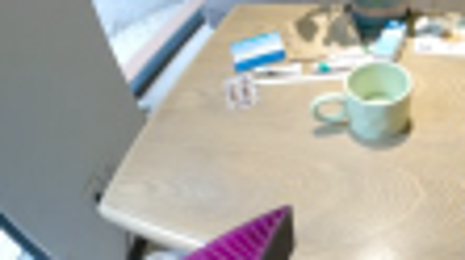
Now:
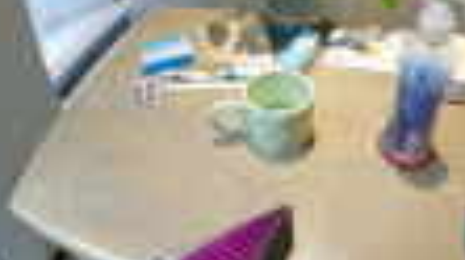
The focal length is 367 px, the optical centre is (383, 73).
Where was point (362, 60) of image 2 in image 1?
[448, 47]
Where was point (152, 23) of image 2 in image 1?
[236, 21]
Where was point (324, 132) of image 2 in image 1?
[420, 117]
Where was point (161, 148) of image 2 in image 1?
[263, 141]
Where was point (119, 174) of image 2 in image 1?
[221, 168]
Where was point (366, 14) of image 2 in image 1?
[441, 0]
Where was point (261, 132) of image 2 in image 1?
[363, 120]
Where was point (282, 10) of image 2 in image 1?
[369, 3]
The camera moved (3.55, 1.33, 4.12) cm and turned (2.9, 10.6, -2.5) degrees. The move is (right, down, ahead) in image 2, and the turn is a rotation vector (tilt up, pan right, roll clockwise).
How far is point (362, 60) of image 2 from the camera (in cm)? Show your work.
Same point in image 1: (448, 47)
Lens distortion: small
With the camera's turn undone = (448, 47) rotated by (-2.9, -10.6, 2.5) degrees = (380, 67)
Disparity in x = 380 − 362 = 18 px
Pixels from centre = 380 − 383 = -3 px
Depth = (focal length × move right − pixels from centre × move ahead) ÷ disparity = (367 × 3.55 − (-3) × 4.12) ÷ 18 = (1302.85 − (-12.36)) ÷ 18 = 1315.21 ÷ 18 = 73.1 cm
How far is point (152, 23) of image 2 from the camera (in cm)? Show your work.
Same point in image 1: (236, 21)
Lens distortion: too large to triangulate
Depth ≈ 73.3 cm
